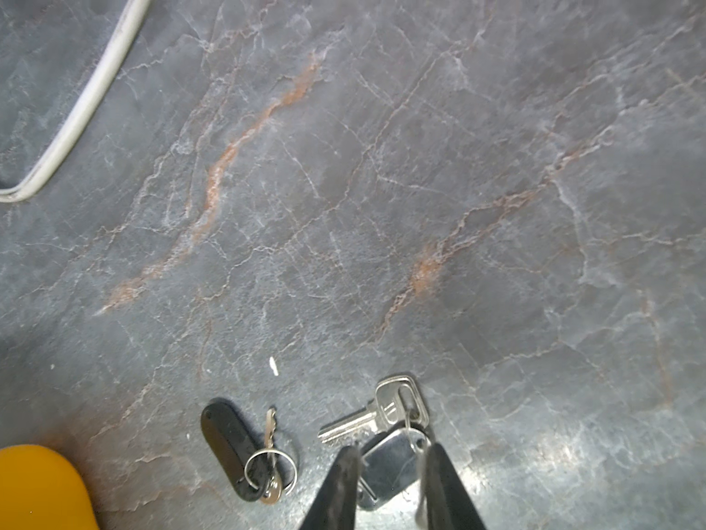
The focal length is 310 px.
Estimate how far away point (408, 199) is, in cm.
13.6
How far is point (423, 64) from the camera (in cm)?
13.4
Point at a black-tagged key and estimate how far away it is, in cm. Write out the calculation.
Pixel: (230, 440)
Opposite edges: (211, 404), (262, 494)
Size in pixels = √((262 - 211)² + (494 - 404)²) = 103 px
True size ≈ 4.8 cm
Distance from the camera = focal length × true size / size in pixels = 310 × 4.8 / 103 = 14.4 cm
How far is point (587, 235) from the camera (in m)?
0.122
